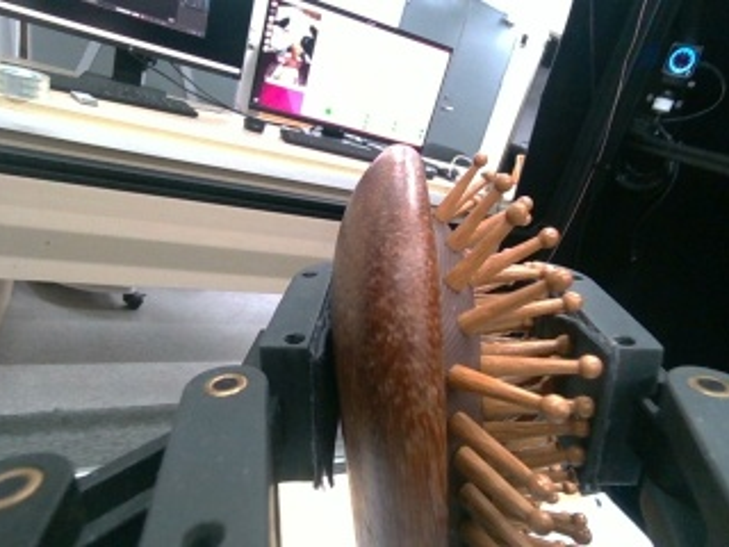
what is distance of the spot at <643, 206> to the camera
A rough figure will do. ~130 cm
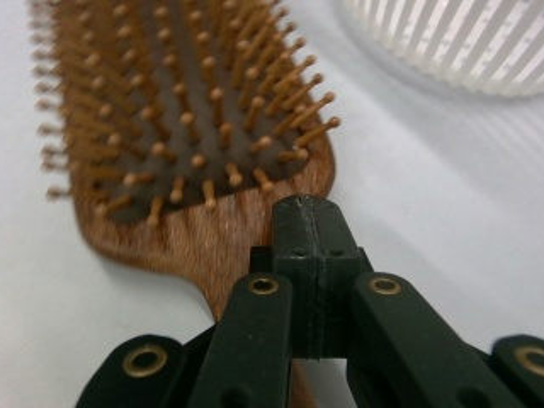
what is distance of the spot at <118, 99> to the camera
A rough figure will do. ~10 cm
